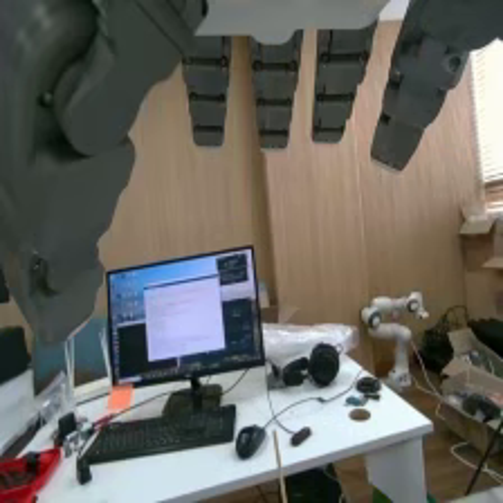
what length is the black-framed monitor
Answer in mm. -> 540 mm
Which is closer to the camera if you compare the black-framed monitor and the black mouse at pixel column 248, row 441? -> the black mouse
